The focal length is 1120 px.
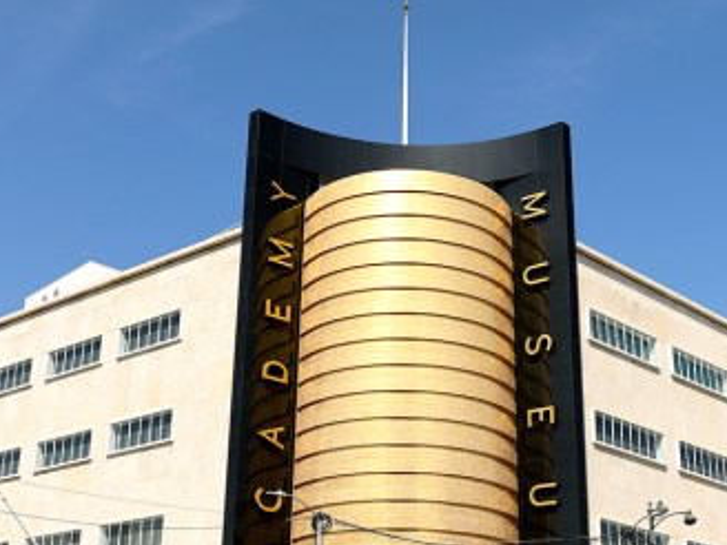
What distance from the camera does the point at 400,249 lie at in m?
49.2

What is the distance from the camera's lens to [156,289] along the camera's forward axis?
5657cm

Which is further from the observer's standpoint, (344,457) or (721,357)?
(721,357)

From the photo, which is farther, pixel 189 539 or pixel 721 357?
pixel 721 357

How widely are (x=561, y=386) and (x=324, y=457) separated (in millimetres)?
11489

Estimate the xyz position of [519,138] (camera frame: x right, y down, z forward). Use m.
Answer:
(7.77, -6.61, 55.87)

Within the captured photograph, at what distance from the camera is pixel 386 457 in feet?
148

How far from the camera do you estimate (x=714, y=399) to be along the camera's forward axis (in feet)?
197

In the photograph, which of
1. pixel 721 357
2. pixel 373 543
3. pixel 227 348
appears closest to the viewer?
pixel 373 543

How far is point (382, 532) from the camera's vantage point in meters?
43.9

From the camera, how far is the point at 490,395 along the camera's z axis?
1879 inches

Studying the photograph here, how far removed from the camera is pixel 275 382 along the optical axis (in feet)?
162

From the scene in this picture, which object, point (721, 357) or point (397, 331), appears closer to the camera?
point (397, 331)

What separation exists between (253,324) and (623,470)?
736 inches

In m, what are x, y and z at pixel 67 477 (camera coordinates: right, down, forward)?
(-14.80, 10.28, 55.79)

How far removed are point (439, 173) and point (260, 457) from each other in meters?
15.0

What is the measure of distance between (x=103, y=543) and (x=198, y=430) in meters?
7.56

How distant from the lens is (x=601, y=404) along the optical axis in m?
52.0

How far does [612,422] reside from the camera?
172 feet

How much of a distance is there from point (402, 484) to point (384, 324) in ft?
23.1

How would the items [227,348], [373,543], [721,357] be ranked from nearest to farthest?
1. [373,543]
2. [227,348]
3. [721,357]

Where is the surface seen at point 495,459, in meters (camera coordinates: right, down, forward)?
(5.62, 7.98, 46.92)

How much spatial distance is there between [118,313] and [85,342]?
272 cm
